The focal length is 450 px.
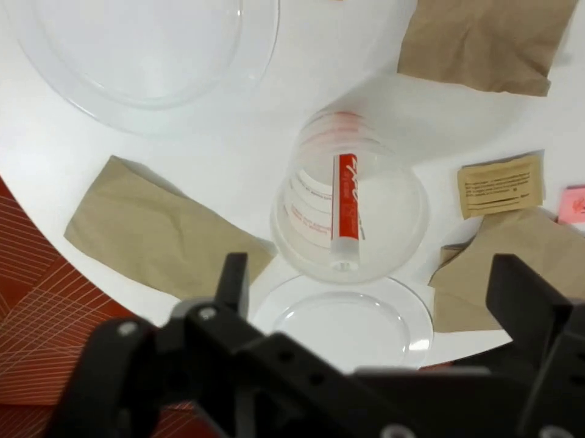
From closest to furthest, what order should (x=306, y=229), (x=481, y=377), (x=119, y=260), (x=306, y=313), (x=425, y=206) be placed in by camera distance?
(x=481, y=377)
(x=425, y=206)
(x=306, y=229)
(x=119, y=260)
(x=306, y=313)

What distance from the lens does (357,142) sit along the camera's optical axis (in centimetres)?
25.4

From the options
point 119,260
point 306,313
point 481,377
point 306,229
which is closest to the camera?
point 481,377

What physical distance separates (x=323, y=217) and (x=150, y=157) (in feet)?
0.482

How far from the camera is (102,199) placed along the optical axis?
364mm

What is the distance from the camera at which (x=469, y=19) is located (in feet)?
0.972

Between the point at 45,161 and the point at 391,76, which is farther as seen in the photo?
the point at 45,161

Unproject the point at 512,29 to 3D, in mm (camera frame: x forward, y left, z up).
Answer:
(300, -146, 126)

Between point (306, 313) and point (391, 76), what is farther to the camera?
point (306, 313)

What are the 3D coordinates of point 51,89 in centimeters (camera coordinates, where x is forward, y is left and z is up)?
(32.7, 17.8, 9.6)

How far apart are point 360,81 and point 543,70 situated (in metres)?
0.122

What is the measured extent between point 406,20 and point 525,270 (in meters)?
0.220

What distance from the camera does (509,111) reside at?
1.097ft

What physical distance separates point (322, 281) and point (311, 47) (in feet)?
0.530

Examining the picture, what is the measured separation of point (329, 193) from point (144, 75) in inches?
6.43

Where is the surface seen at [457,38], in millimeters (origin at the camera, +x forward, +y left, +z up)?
(302, -110, 121)

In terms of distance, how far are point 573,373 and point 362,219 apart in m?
0.243

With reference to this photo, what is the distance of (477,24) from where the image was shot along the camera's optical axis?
0.299 m

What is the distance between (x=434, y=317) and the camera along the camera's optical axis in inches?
17.17

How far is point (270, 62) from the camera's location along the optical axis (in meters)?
0.316

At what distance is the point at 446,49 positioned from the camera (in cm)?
30.3

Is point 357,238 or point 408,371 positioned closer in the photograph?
point 408,371

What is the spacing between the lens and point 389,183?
35.4 cm
